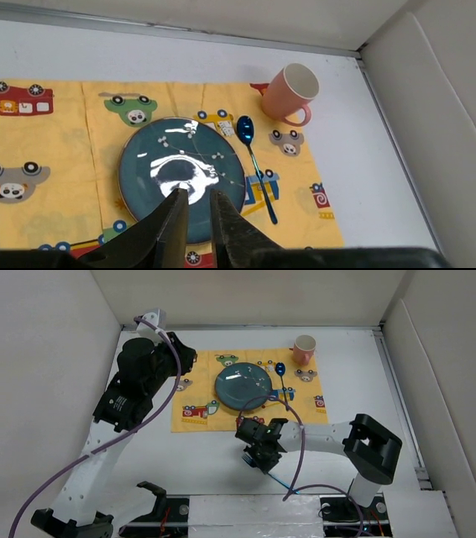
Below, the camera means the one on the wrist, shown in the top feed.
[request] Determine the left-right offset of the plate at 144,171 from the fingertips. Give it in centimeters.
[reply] 9 centimeters to the left to line up with the plate at 144,171.
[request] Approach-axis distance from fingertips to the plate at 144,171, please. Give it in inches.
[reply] That'd be 9 inches.
